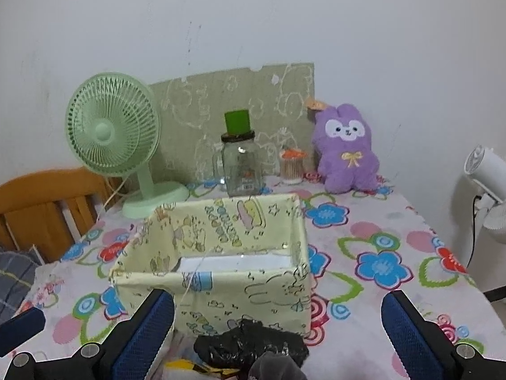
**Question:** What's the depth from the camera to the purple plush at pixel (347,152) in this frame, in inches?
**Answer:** approx. 21.9 inches

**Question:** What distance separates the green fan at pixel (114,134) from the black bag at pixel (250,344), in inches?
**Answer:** approx. 17.1 inches

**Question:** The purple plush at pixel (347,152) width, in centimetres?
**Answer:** approx. 12.4 centimetres

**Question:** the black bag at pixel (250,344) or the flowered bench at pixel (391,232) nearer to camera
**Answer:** the black bag

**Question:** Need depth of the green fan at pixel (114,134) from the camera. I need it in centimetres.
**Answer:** approx. 42.9 centimetres

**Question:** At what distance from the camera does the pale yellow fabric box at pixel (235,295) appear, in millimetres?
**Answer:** approx. 234 millimetres

